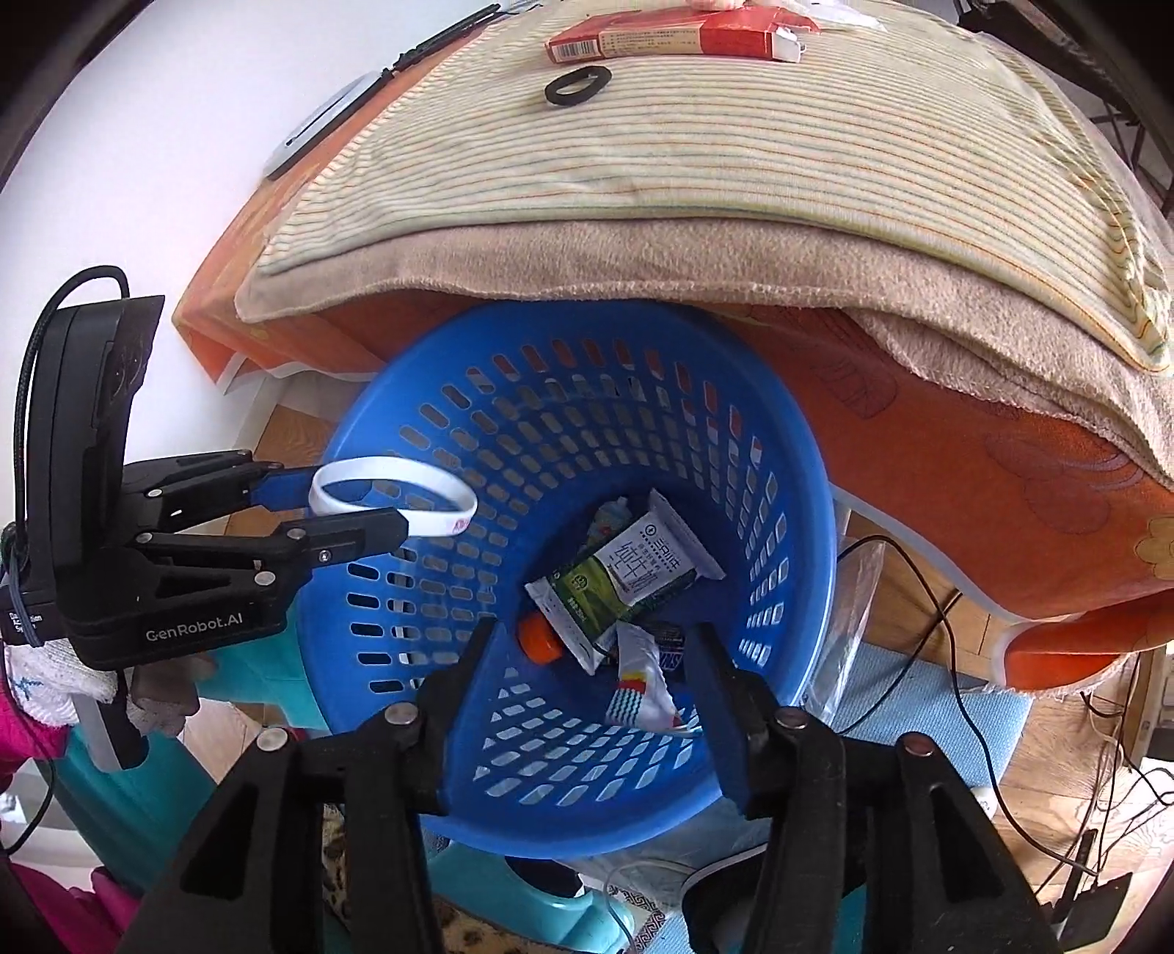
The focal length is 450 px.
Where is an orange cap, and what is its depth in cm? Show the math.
Position in the image: (541, 641)
Edges: (522, 618), (553, 662)
Apparent size = √((553 - 522)² + (662 - 618)²) = 54 px
True size ≈ 4.7 cm
Depth = focal length · true size / apparent size = 450 · 4.7 / 54 = 39.2 cm
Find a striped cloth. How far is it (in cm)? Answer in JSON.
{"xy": [734, 147], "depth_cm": 11.5}
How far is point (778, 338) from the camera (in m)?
0.146
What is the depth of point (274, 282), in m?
0.215
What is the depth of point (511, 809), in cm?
15.8
